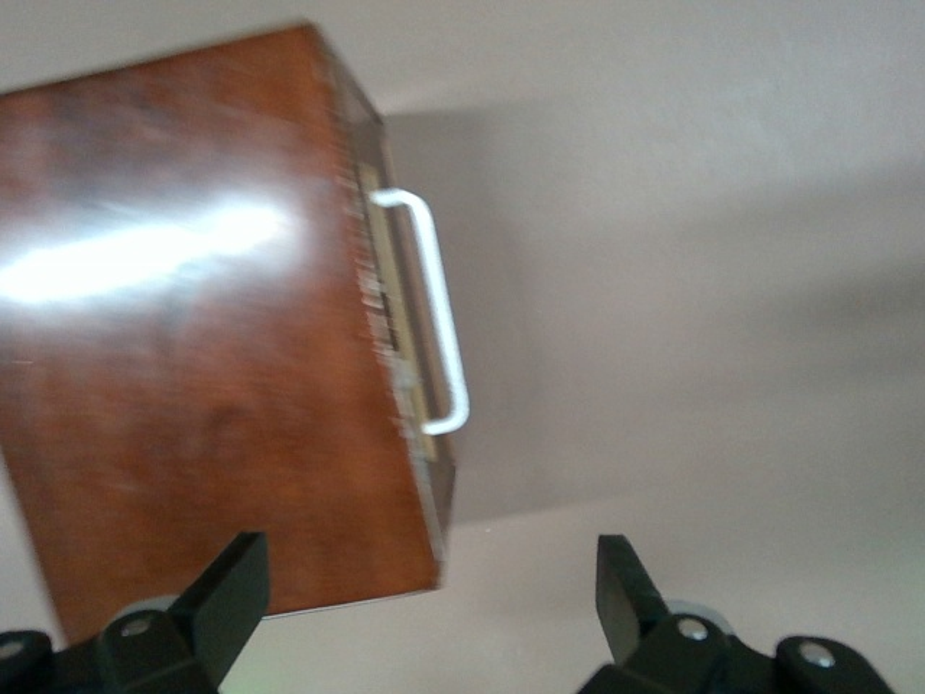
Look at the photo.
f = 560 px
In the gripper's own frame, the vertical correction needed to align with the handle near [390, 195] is 5.8 inches up.
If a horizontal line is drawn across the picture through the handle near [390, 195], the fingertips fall below it.
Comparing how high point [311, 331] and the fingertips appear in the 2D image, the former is higher.
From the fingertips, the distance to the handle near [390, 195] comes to 10.5 inches.
